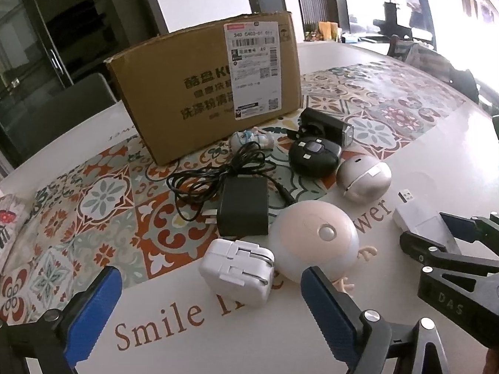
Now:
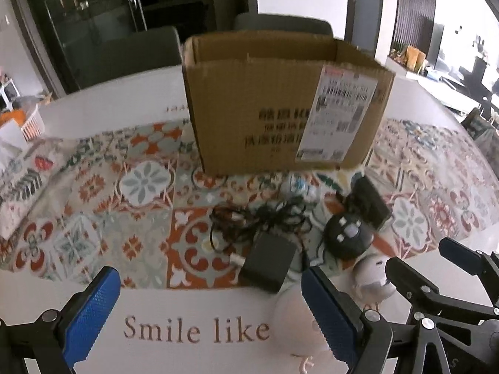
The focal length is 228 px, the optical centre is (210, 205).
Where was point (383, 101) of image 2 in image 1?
[291, 36]
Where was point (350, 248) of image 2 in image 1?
[322, 162]
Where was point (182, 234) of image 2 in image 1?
[150, 223]
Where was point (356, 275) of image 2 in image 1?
[343, 182]
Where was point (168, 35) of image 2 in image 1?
[96, 81]
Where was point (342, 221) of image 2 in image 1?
[301, 144]
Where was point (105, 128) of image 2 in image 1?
[58, 174]
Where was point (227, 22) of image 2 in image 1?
hidden
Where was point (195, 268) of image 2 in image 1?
[173, 247]
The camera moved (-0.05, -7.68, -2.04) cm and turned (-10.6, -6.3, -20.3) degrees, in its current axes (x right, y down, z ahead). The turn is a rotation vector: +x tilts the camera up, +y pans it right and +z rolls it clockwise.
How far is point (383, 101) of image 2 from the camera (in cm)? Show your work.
Match in image 1: (291, 36)
Lens distortion: too large to triangulate
Depth ≈ 18.6 cm
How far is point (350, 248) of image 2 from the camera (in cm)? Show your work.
Match in image 1: (322, 162)
Lens distortion: too large to triangulate
Depth ≈ 19.9 cm
